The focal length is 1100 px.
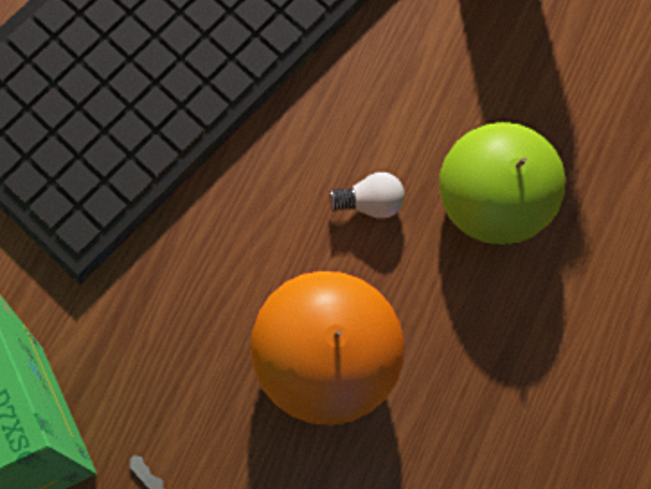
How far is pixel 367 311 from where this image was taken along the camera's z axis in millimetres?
506

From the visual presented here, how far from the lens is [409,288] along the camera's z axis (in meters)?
0.58

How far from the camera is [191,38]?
57.7 centimetres

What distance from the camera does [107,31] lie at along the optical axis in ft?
1.88

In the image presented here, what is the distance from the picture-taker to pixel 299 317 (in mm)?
500

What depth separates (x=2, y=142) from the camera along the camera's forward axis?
1.804 feet
